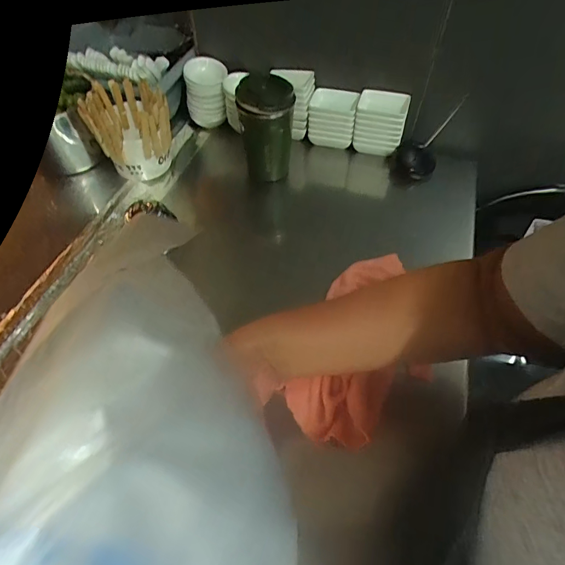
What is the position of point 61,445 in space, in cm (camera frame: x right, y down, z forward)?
(-6.5, 4.8, 11.6)

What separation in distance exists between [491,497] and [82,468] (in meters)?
0.194

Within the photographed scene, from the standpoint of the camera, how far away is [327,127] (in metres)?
0.675

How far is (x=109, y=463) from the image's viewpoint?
0.122 meters

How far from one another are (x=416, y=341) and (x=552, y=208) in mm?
587

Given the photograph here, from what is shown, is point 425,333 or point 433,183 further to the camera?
point 433,183

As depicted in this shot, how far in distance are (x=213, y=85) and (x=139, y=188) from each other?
22.2cm

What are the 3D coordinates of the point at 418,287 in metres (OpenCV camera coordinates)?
(0.120, 0.004, 0.347)

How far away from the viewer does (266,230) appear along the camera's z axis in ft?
2.550

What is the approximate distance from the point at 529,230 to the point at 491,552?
0.612 metres

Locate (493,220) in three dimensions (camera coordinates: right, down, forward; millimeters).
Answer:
(410, -120, 765)

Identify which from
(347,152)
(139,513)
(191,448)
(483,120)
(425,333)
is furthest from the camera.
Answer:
(347,152)

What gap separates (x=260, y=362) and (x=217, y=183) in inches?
21.11

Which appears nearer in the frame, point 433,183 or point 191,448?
point 191,448

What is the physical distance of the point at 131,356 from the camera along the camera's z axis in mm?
148

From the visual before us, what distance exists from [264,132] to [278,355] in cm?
37.4

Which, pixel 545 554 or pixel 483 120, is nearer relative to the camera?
pixel 545 554

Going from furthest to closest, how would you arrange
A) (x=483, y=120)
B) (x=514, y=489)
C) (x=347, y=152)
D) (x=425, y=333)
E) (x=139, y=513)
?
(x=347, y=152), (x=483, y=120), (x=425, y=333), (x=514, y=489), (x=139, y=513)

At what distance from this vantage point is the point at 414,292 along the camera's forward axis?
13.63 inches

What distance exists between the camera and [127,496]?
0.131 metres

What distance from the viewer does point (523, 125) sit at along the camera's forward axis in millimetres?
600

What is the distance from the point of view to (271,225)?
763 mm

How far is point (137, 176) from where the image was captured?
2.082 feet
